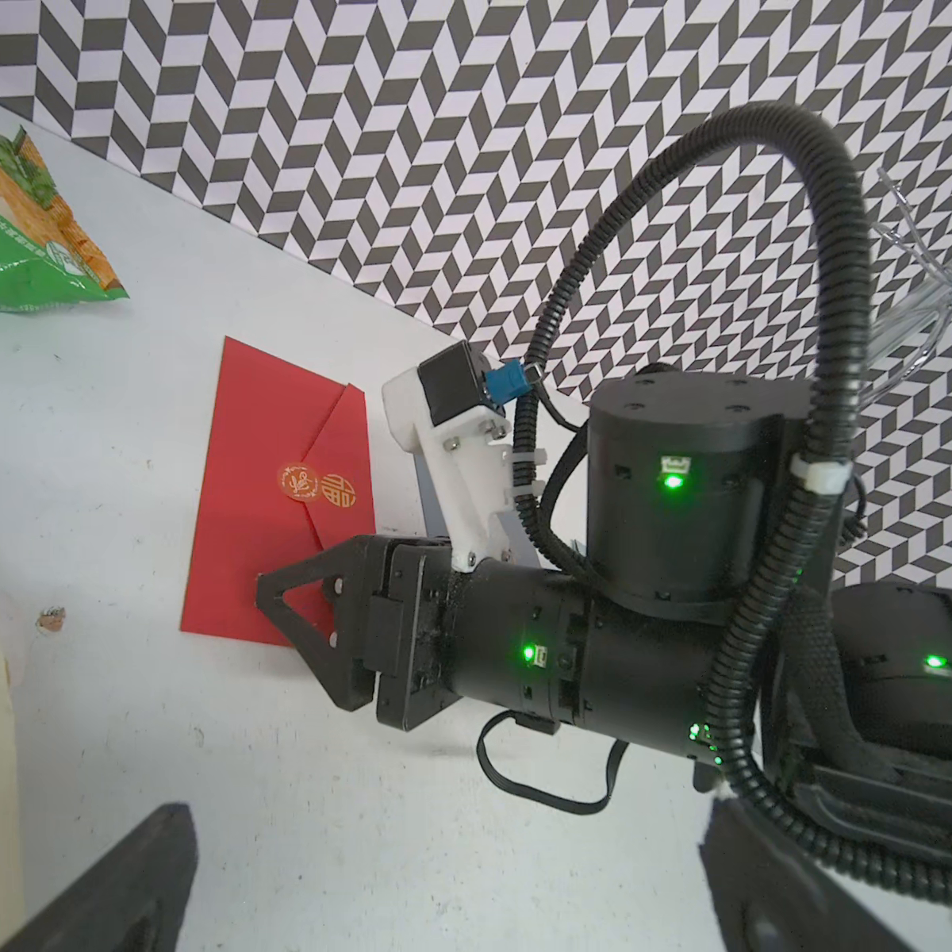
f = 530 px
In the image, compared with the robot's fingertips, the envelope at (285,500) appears higher.
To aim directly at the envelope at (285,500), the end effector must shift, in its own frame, down.
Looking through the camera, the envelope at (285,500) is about 0.34 meters away.
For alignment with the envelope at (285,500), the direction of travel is left.
